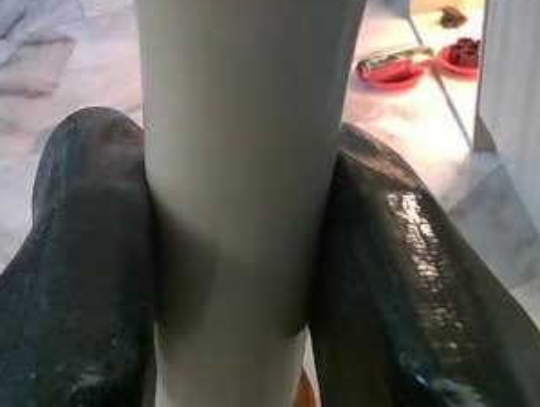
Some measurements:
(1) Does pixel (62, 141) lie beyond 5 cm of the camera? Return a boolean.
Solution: True
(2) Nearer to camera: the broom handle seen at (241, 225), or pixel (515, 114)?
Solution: broom handle seen at (241, 225)
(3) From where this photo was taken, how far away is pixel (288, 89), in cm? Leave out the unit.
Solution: 6.7
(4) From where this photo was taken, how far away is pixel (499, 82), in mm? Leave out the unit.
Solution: 1246
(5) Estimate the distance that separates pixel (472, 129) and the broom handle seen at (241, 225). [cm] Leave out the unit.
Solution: 143.0
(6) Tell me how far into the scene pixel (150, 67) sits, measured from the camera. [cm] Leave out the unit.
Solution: 7.2
